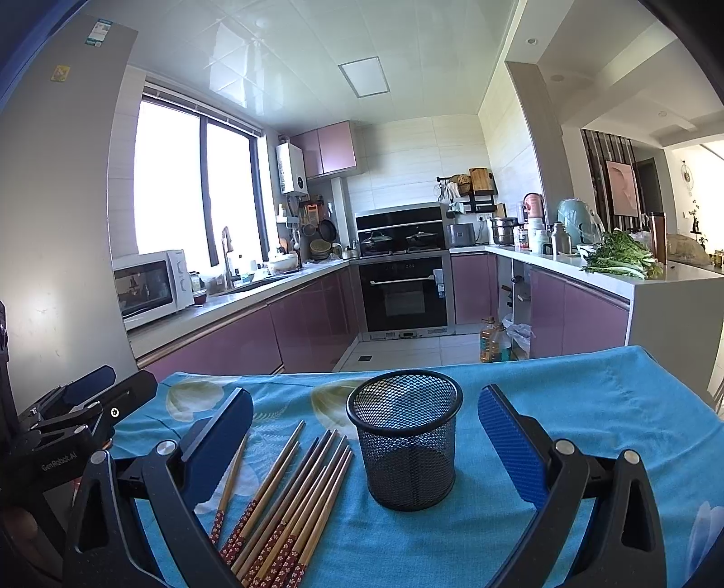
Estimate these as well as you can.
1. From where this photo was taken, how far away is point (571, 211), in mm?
That's 1178 millimeters.
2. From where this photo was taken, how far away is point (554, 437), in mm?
That's 212 millimeters.
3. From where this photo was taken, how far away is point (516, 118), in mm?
That's 1409 millimeters.
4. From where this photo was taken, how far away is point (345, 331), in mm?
That's 2363 millimeters.
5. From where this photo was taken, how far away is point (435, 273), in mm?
That's 2325 millimeters.
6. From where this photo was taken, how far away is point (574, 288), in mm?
That's 720 millimeters.
